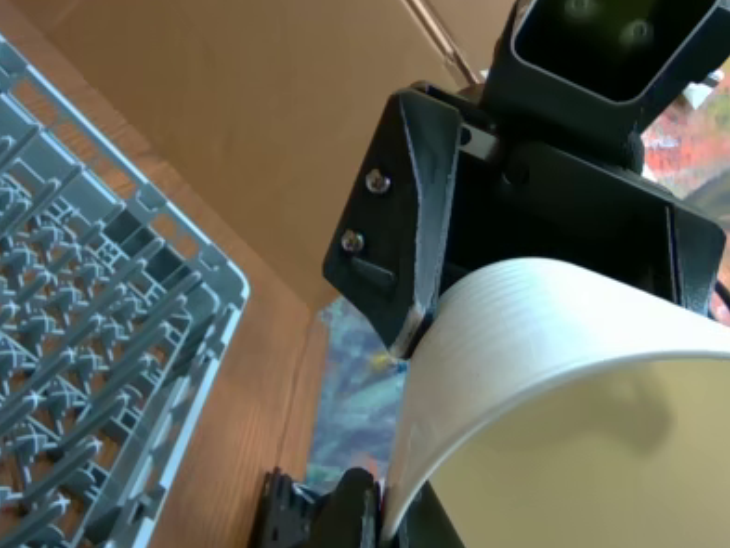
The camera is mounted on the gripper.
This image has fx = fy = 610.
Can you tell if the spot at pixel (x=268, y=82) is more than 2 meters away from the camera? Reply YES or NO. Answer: NO
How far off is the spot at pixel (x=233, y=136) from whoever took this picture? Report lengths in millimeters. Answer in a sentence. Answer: In this image, the depth of the spot at pixel (x=233, y=136) is roughly 939 millimeters.
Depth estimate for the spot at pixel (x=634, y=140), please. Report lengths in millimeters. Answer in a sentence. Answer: From the viewpoint of this photo, the spot at pixel (x=634, y=140) is 197 millimeters away.
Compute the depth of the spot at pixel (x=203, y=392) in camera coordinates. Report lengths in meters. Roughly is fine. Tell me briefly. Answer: The spot at pixel (x=203, y=392) sits 0.55 meters from the camera.
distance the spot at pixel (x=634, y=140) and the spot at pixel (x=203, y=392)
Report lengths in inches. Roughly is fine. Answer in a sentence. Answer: The segment joining the spot at pixel (x=634, y=140) and the spot at pixel (x=203, y=392) has a length of 18 inches.
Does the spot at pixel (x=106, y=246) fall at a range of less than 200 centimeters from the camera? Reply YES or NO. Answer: YES
